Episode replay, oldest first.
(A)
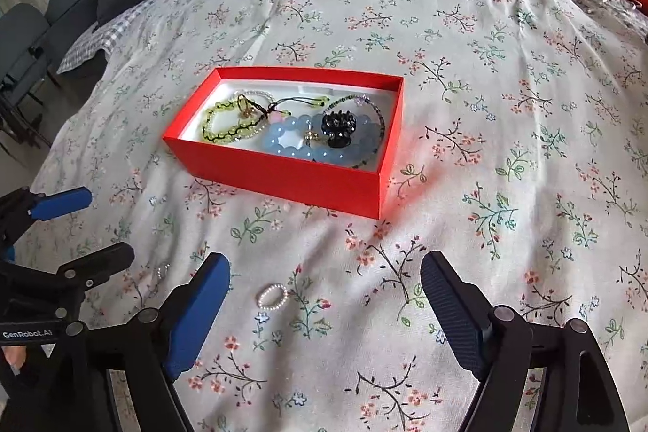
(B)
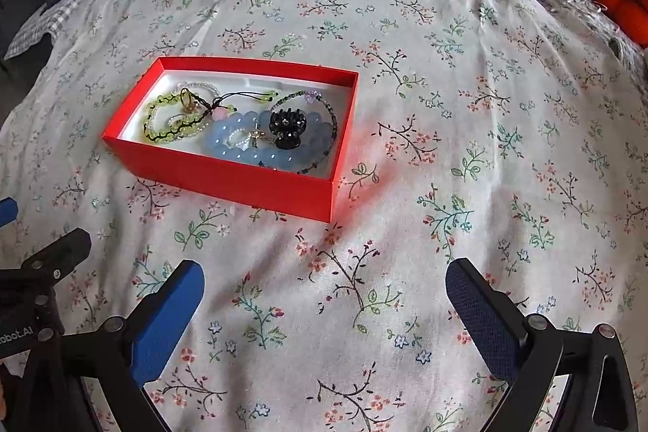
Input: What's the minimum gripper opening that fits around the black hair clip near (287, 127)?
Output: About 0.023 m
